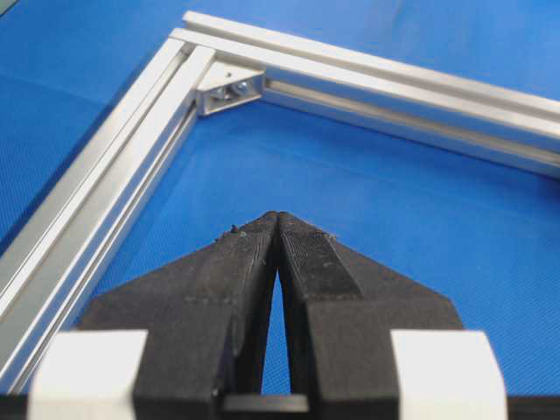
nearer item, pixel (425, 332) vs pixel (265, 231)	pixel (425, 332)
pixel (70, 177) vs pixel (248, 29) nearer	pixel (70, 177)
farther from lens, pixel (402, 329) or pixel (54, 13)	pixel (54, 13)
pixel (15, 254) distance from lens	0.21 m
